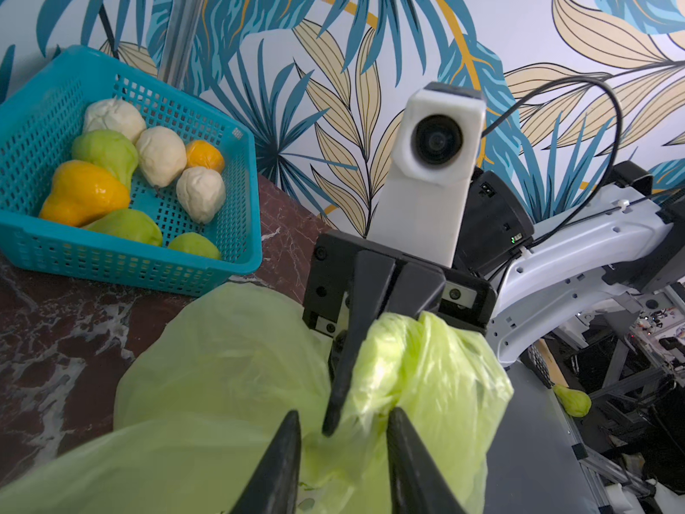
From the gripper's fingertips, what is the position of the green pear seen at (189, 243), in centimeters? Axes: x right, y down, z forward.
(-19.4, -6.5, 26.5)
